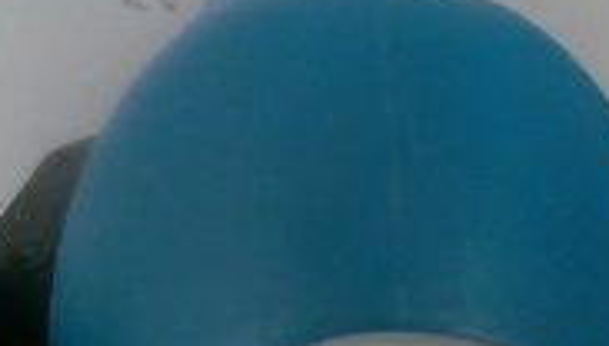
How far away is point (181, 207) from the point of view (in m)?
0.066

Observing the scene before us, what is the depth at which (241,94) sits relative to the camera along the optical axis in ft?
0.225

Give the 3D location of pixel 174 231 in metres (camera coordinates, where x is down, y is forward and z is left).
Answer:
(0.005, 0.065, 0.012)

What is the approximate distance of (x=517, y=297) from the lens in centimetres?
6.4

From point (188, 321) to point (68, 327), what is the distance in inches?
0.59

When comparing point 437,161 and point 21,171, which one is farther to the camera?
point 21,171

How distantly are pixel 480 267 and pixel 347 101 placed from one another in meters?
0.019

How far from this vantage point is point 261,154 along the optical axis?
6.6cm

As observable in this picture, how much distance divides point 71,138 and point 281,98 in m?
0.160

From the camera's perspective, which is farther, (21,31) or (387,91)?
(21,31)

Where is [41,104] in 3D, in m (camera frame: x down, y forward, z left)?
(-0.020, 0.210, 0.079)

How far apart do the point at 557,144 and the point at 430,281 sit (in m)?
0.021

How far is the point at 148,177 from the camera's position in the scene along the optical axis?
6.8 cm

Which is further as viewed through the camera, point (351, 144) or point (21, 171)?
point (21, 171)

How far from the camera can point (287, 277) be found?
0.061 m

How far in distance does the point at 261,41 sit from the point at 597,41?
0.171 metres

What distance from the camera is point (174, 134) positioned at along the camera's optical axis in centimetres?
6.8

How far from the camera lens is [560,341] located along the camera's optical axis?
0.064 m

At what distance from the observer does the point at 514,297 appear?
2.50 inches

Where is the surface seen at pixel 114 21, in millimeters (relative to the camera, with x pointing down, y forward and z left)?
(-44, 204, 55)

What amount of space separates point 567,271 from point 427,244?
0.045ft
